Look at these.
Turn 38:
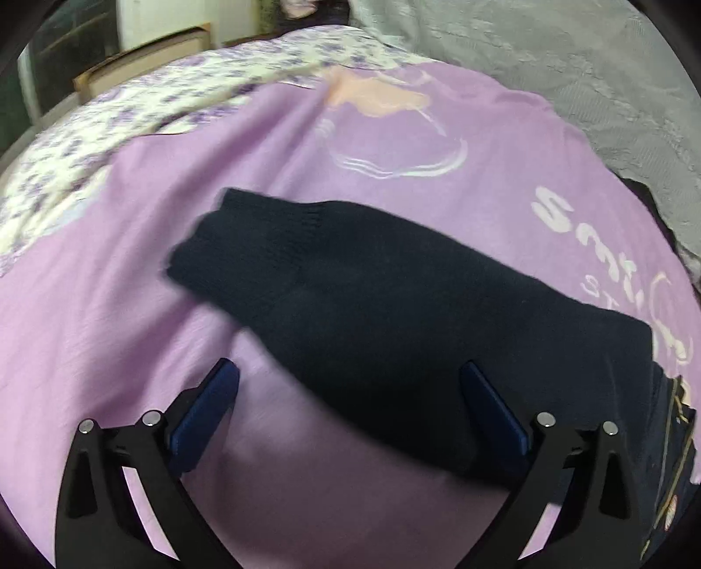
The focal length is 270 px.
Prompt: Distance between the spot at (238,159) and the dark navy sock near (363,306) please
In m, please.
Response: 0.130 meters

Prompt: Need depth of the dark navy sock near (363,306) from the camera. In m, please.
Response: 0.112 meters

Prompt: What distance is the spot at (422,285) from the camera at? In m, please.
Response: 0.118 meters

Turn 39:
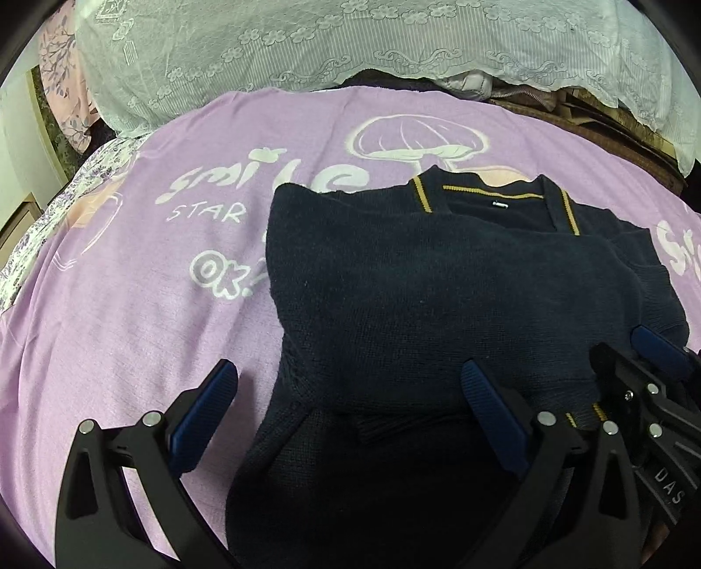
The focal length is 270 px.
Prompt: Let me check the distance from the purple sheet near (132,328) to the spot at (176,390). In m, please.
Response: 0.053 meters

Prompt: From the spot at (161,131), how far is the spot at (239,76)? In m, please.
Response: 0.213 meters

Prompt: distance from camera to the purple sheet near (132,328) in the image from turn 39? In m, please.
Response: 0.121 meters

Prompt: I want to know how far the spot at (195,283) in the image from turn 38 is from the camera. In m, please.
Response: 0.109 meters

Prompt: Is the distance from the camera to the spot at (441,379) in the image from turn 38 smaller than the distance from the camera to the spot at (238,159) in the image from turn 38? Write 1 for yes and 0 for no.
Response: 1

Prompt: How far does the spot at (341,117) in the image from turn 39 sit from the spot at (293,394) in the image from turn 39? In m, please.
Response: 0.325 meters

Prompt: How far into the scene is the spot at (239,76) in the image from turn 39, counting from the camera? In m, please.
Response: 0.435 meters

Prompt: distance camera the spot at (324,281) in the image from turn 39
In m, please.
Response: 0.131 meters

